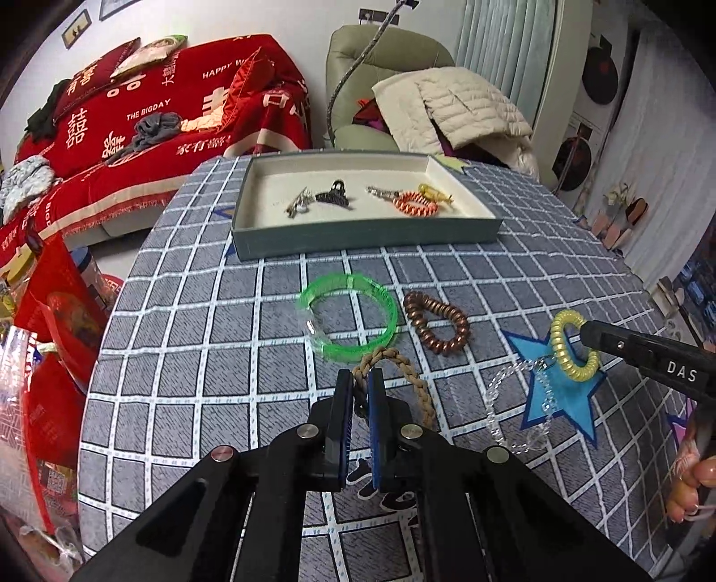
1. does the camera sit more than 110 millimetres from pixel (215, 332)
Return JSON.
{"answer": true}
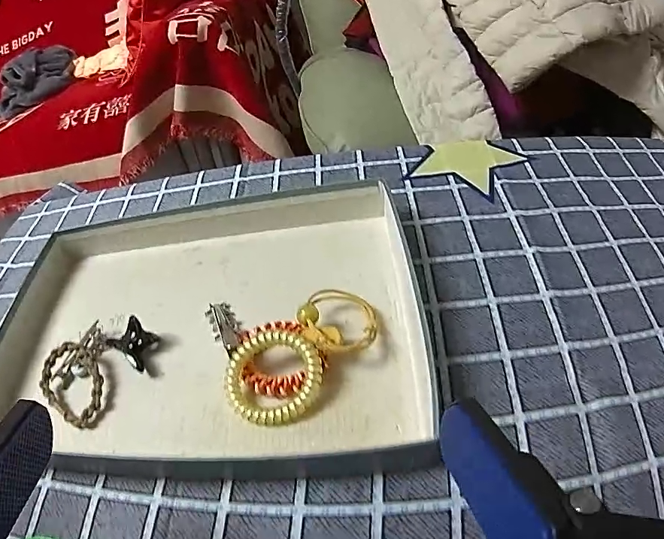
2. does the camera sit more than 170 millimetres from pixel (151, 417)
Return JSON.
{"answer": true}
